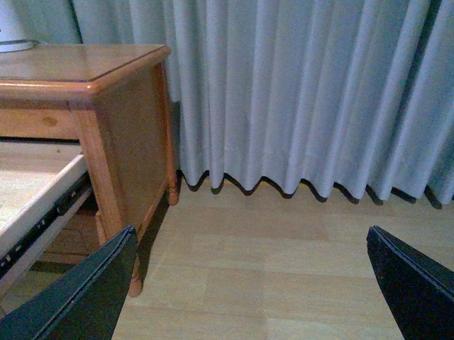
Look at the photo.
The gripper must shift which way to line up with the nightstand at column 106, row 78, left or right? Use a full sentence.
To bring the tool in line with the nightstand at column 106, row 78, nudge it left.
camera to the nightstand at column 106, row 78 distance pls
No need to be exact. Use a full sentence.
The depth of the nightstand at column 106, row 78 is 43 cm.
